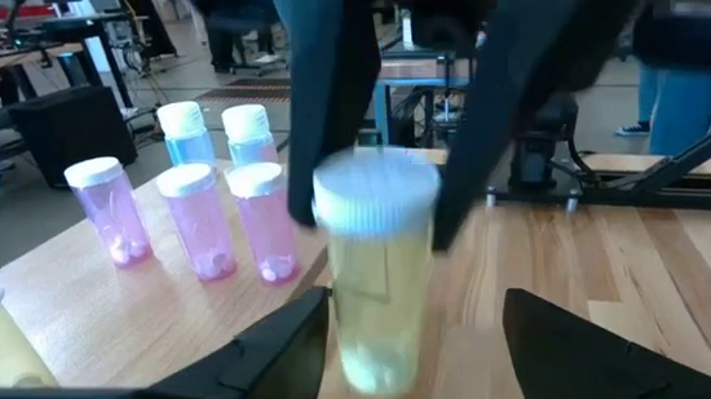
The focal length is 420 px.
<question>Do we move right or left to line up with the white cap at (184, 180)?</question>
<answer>My answer: left.</answer>
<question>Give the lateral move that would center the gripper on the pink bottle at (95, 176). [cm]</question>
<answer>Approximately 16.9 cm to the left.</answer>
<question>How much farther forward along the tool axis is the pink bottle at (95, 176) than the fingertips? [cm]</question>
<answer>Something like 12.5 cm.</answer>
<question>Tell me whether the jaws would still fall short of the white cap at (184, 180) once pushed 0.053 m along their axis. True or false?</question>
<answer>True</answer>
